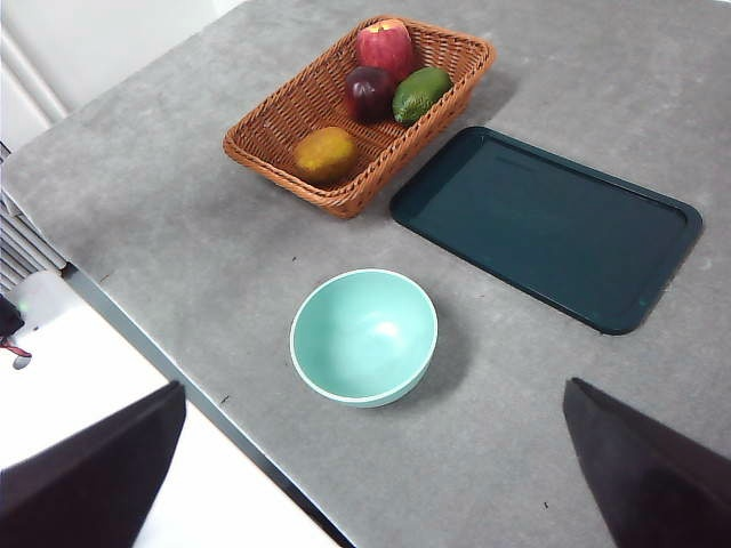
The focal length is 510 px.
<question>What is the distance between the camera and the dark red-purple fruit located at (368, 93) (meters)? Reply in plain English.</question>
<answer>Around 0.581 m.</answer>
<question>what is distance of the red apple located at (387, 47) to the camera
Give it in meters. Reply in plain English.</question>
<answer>It's about 0.603 m away.</answer>
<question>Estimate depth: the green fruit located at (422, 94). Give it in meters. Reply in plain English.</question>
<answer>I'd estimate 0.561 m.</answer>
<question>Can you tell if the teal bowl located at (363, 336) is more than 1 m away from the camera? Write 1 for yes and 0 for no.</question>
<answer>0</answer>
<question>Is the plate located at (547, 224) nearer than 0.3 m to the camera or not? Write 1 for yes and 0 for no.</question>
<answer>0</answer>
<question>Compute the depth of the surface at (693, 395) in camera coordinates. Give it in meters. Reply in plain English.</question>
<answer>Around 0.392 m.</answer>
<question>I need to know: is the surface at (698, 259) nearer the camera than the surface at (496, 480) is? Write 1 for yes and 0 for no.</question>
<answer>0</answer>
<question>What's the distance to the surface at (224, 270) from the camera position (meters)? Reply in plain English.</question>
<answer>Somewhere near 0.542 m.</answer>
